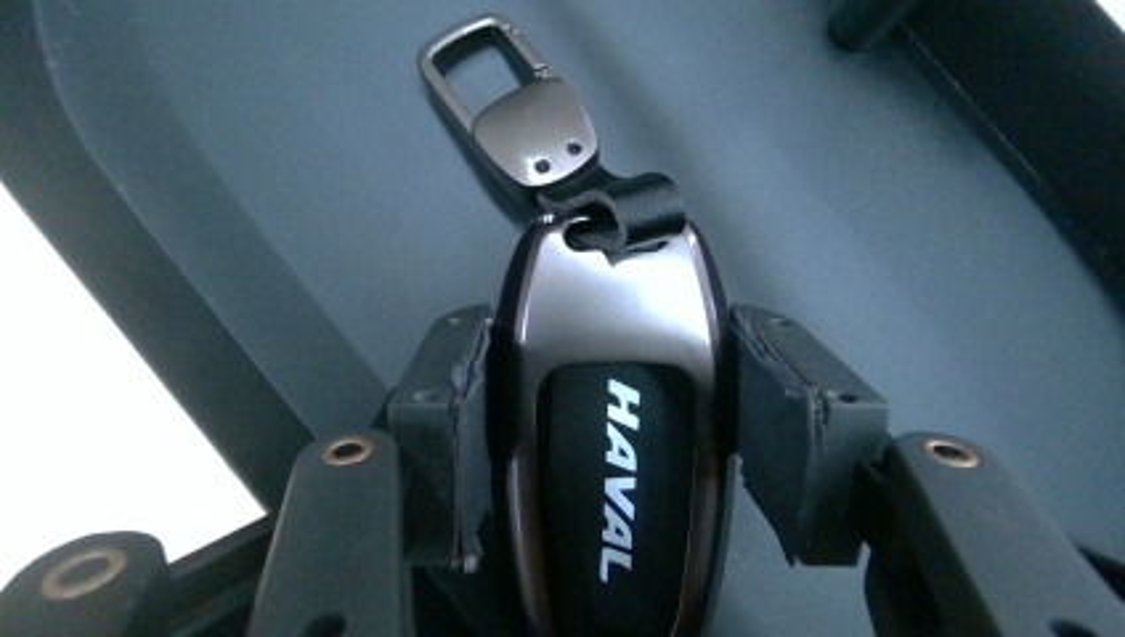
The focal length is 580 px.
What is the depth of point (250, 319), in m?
0.115
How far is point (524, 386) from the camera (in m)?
0.088
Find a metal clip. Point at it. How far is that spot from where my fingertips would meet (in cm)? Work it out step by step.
Where the fingertips would meet: at (607, 351), depth: about 11.2 cm
Metal clip: at (531, 134), depth: about 10.9 cm
Forward = object depth - fingertip depth = 10.9 - 11.2 = -0.3 cm
Right of the fingertips: about -1.4 cm
Down from the fingertips: about -4.1 cm
Total distance = sqrt(forward^2 + right^2 + down^2) = sqrt((-0.3)^2 + (-1.4)^2 + (-4.1)^2) = 4.3 cm
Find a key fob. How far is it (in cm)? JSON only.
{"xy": [606, 418], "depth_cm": 8.7}
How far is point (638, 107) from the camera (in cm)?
12.1
